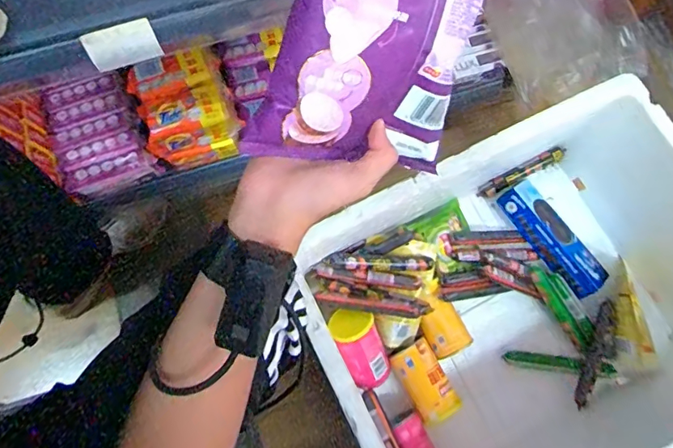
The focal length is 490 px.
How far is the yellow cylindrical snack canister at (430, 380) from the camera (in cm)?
79.8
